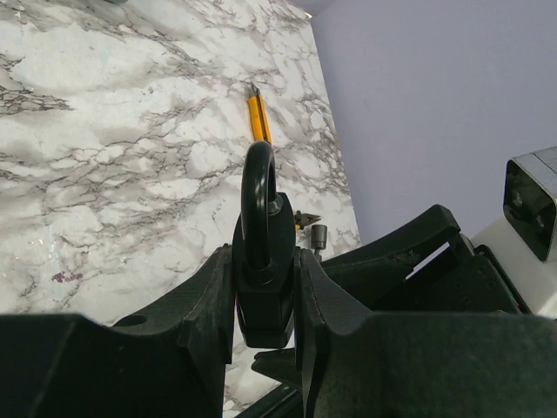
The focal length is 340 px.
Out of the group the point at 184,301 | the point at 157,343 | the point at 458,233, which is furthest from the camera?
the point at 458,233

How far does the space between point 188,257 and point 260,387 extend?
0.676ft

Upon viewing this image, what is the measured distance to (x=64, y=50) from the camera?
13.89 inches

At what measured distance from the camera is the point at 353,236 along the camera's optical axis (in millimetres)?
742

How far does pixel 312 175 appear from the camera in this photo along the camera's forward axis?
2.176 ft

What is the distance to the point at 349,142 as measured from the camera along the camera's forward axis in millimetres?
788

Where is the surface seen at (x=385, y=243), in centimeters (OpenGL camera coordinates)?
(6.4, -1.8, -20.9)

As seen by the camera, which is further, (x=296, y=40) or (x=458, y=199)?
(x=296, y=40)

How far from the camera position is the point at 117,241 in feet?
1.16

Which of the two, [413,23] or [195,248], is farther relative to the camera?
[413,23]

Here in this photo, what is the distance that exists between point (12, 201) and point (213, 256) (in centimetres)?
26.5

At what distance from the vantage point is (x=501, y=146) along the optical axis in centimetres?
60.5

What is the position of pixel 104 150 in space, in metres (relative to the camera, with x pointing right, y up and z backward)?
(-0.189, 0.067, -0.363)

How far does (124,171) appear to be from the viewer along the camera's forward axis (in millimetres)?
375

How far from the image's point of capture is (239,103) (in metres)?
0.55

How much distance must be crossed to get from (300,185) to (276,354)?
1.547ft

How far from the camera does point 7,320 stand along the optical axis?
34mm

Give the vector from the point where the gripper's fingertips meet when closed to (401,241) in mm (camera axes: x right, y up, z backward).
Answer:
(78, 2, -54)

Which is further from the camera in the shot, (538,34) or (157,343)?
(538,34)

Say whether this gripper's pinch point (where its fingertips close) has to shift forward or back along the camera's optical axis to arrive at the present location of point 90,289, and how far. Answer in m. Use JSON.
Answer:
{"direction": "forward", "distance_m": 0.175}

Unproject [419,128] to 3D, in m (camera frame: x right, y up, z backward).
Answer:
(0.281, 0.172, -0.691)

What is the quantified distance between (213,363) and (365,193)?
71.7cm

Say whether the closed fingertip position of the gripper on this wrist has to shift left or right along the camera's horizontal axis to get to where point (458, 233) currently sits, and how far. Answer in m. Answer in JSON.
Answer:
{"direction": "right", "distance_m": 0.108}

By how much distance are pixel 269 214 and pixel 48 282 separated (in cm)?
26.0

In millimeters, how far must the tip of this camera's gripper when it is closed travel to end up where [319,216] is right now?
498

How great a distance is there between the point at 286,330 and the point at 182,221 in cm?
30.1

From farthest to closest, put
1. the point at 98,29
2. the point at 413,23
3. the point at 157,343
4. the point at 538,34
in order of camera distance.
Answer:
the point at 413,23 > the point at 538,34 > the point at 98,29 > the point at 157,343
